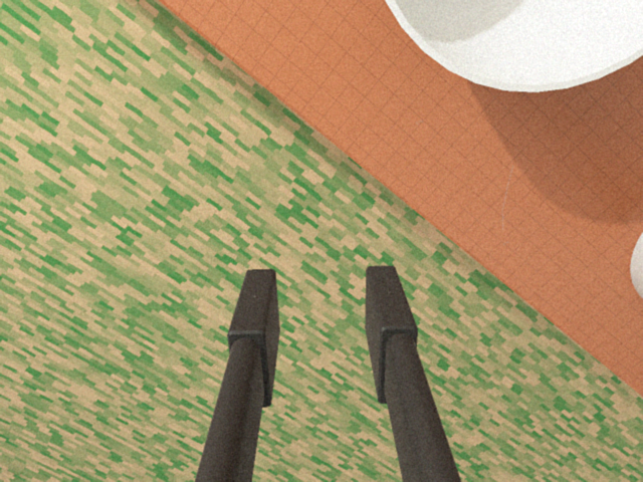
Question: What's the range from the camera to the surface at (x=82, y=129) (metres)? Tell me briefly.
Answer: The camera sees the surface at (x=82, y=129) at a depth of 0.946 m.

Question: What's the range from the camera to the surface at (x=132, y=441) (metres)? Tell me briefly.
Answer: The camera sees the surface at (x=132, y=441) at a depth of 1.293 m.

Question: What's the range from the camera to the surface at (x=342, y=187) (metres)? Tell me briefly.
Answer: The camera sees the surface at (x=342, y=187) at a depth of 0.998 m.

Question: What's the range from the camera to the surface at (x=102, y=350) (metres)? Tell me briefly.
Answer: The camera sees the surface at (x=102, y=350) at a depth of 1.168 m.

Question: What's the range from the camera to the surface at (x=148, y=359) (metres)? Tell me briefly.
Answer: The camera sees the surface at (x=148, y=359) at a depth of 1.180 m.

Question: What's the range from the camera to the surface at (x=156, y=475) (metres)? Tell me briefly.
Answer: The camera sees the surface at (x=156, y=475) at a depth of 1.347 m.

